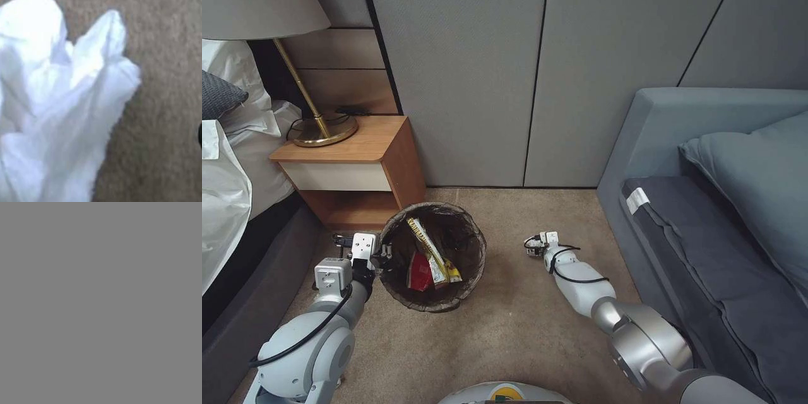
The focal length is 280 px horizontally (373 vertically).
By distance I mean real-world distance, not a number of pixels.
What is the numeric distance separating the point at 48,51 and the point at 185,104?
68 mm

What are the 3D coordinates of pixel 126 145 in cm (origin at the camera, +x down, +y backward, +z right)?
(1.6, -13.3, 1.1)

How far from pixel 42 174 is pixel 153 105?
0.199 feet

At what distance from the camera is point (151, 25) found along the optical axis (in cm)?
15.0

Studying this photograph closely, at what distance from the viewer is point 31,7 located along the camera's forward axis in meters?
0.13

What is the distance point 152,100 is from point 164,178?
0.03 meters

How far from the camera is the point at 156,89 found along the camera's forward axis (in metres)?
0.14

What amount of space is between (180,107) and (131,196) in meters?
0.04

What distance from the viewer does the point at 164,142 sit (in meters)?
0.14

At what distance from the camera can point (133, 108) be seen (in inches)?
5.41

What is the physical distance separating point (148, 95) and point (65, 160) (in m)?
0.05

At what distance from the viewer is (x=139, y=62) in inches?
5.64

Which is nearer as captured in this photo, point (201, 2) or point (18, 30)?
point (18, 30)

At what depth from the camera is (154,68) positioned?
14.4 cm

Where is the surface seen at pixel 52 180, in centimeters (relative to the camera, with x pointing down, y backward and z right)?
(2.4, -10.8, -2.0)

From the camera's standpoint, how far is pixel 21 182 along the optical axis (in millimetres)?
102

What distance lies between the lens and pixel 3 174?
102mm

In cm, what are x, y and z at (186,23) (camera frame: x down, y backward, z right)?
(-2.9, -15.5, 4.2)
